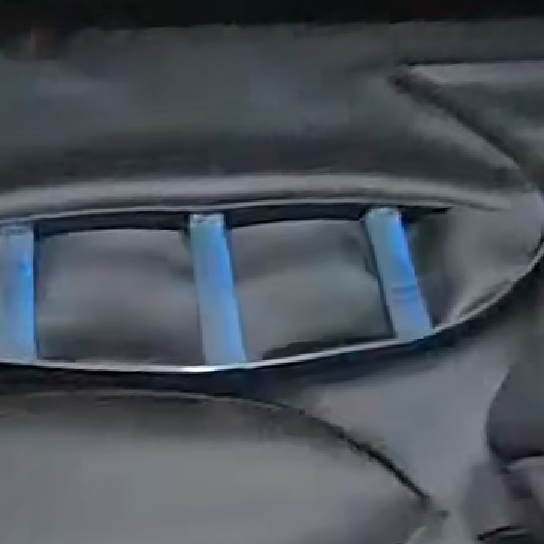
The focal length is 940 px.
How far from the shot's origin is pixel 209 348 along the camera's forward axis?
45.8 cm

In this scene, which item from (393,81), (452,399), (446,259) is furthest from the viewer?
(393,81)

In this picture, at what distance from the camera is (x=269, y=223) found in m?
0.51

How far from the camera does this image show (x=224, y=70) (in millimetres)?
625

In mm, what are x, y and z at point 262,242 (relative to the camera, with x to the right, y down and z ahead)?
(-5, -16, 503)

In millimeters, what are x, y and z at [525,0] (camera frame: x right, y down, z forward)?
(181, -193, 670)

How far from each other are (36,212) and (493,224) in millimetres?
245

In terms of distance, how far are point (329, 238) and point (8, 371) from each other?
18.2cm

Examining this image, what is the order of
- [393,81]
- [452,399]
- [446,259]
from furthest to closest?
1. [393,81]
2. [446,259]
3. [452,399]

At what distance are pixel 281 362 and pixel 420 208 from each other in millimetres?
128

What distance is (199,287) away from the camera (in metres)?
0.48

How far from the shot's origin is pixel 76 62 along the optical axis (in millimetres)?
614

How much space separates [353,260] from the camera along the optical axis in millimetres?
501

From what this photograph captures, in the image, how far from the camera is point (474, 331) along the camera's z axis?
0.48m

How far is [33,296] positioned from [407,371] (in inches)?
7.41

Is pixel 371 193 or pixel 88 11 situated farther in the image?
pixel 88 11

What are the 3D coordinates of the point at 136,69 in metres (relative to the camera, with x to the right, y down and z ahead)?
(-0.090, -0.135, 0.620)

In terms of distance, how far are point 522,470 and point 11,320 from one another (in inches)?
9.76

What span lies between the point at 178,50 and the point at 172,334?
0.805ft

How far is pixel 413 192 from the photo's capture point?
527 millimetres

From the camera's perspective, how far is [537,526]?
41.6 centimetres

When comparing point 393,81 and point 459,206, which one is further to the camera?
point 393,81

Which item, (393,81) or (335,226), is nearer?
(335,226)
